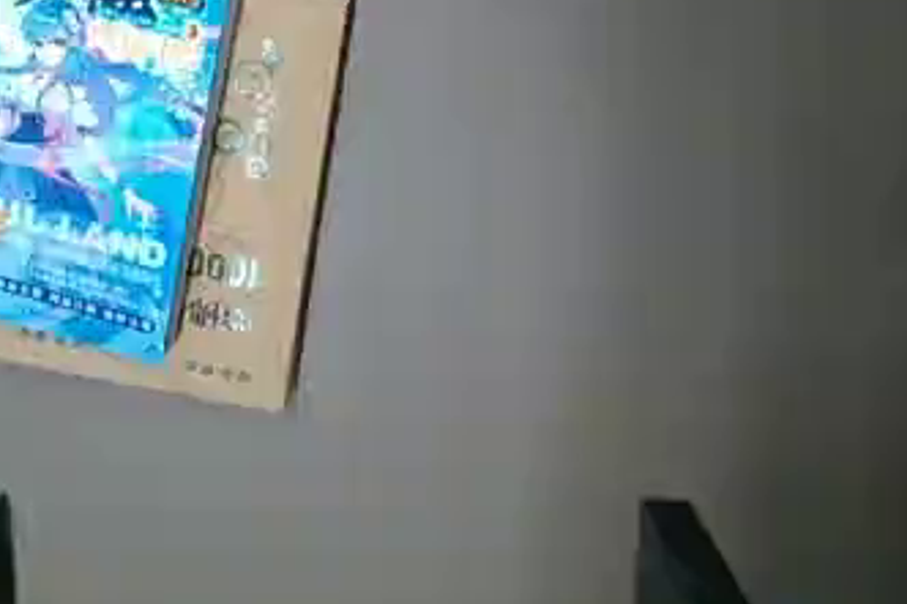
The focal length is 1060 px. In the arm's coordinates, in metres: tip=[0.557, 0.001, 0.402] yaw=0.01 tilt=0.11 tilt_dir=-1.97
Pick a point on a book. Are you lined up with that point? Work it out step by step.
Book: at (83, 34)
Going straight down, the gripper lands at: (418, 94)
Offset right in the image ≈ -0.162 m
Offset up in the image ≈ 0.035 m
Image right, in the arm's axes = (cos(yaw), sin(yaw)) = (cos(0.01), sin(0.01)) = (1.000, 0.010)
Image up, in the arm's axes = (-sin(yaw), cos(yaw)) = (-0.010, 1.000)
Move = offset right · image right + offset up · image up = -0.162 · (1.000, 0.010) + 0.035 · (-0.010, 1.000) = (-0.162, 0.033) m
New position = tip + move = (0.557, 0.001) + (-0.162, 0.033) = (0.395, 0.034) m
Length of the move = √((-0.162)² + 0.033²) = 0.165 m
Lined up (within 0.02 m)? 0.165 ≥ 0.02, so no
